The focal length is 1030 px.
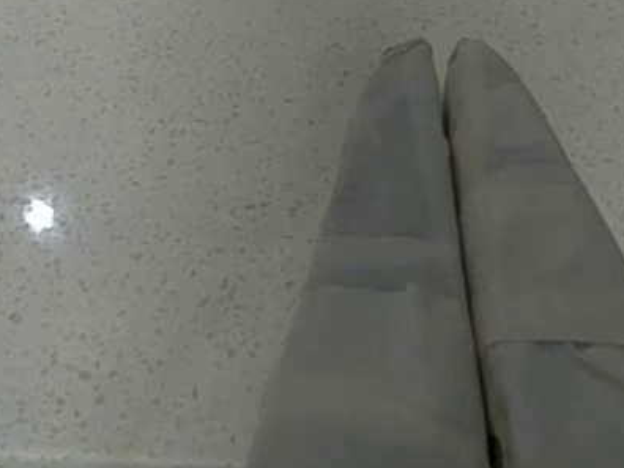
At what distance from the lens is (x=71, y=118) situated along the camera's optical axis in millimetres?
441

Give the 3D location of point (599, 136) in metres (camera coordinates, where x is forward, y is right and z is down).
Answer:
(0.423, 0.120, -0.041)

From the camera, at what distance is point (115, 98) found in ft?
1.473

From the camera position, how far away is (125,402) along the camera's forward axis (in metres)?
0.351

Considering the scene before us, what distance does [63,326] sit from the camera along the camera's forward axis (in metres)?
0.372

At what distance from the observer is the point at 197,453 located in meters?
0.338

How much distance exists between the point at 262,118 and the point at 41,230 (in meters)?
0.102

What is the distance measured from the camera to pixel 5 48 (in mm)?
475

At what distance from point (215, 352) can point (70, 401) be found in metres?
0.051

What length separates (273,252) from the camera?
38.9 cm

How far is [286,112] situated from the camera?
43.8cm

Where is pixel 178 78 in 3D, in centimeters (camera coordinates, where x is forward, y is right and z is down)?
(45.7, -6.0, -7.0)

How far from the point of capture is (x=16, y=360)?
1.196 feet

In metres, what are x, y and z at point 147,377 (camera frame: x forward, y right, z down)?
(0.357, -0.056, 0.048)
